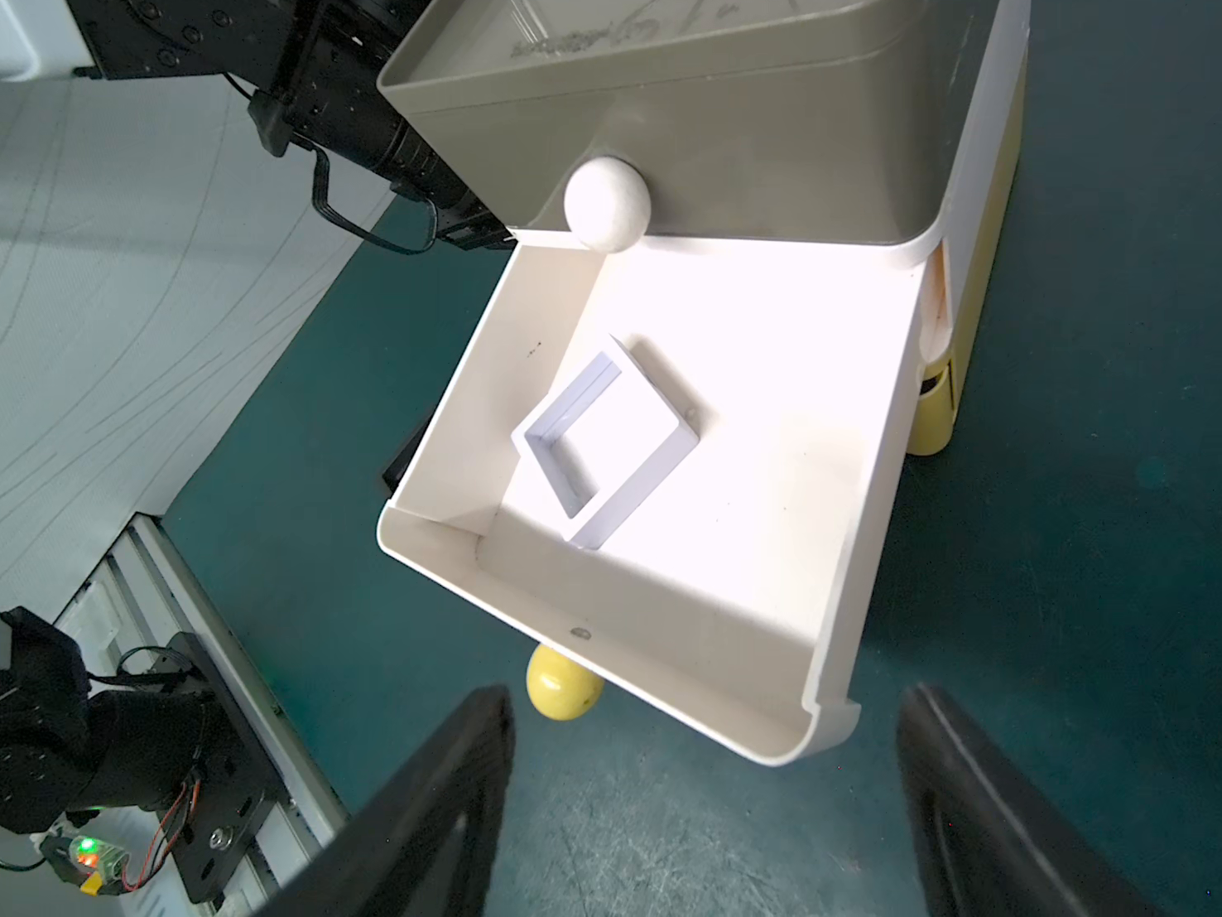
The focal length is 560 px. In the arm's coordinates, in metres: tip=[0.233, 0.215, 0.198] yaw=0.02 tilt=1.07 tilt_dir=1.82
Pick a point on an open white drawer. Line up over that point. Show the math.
Open white drawer: at (782, 335)
Where the gripper would land: (792, 756)
Offset right in the image ≈ 0.005 m
Offset up in the image ≈ 0.150 m
Image right, in the arm's axes = (cos(yaw), sin(yaw)) = (cos(0.02), sin(0.02)) = (1.000, 0.020)
Image up, in the arm's axes = (-sin(yaw), cos(yaw)) = (-0.020, 1.000)
Move = offset right × image right + offset up × image up = 0.005 × (1.000, 0.020) + 0.150 × (-0.020, 1.000) = (0.002, 0.150) m
Goal = tip + move = (0.233, 0.215) + (0.002, 0.150) = (0.235, 0.365) m
Length of the move = √(0.002² + 0.150²) = 0.150 m
Lined up before the move (within 0.02 m)? 0.150 ≥ 0.02, so no
